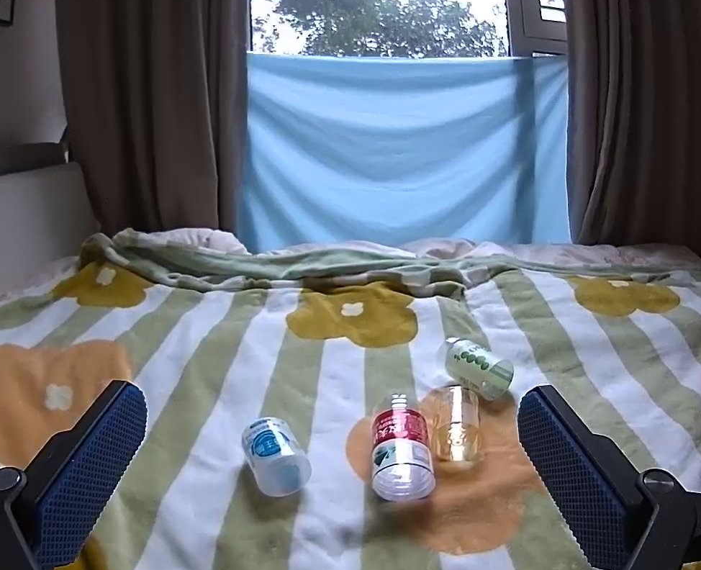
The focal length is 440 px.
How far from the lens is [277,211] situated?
1391 millimetres

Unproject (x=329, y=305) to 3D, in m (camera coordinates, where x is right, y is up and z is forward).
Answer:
(-0.040, -0.040, 0.871)

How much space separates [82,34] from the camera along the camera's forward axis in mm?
1003

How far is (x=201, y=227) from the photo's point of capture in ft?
3.97

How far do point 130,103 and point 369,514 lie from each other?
3.954ft

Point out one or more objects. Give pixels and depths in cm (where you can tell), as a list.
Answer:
- green-labelled cup (475, 368): 58.5 cm
- blue cloth (403, 149): 131.9 cm
- clear amber cup (455, 432)
- red-labelled cup (400, 455): 41.9 cm
- blue-labelled cup (273, 455): 42.2 cm

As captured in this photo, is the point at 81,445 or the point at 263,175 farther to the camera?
the point at 263,175

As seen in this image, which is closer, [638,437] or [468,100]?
[638,437]

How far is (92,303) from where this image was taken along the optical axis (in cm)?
76.2

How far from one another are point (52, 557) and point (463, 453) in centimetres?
49.3

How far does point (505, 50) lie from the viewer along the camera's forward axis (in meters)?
1.25

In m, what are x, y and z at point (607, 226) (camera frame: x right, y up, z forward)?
(0.784, 0.167, 1.186)

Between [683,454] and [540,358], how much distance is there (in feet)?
0.97

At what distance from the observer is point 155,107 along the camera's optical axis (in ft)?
3.47

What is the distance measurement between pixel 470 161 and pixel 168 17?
3.282ft

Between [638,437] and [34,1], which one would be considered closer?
[638,437]

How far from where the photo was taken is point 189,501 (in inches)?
15.80

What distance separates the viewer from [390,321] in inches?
31.57
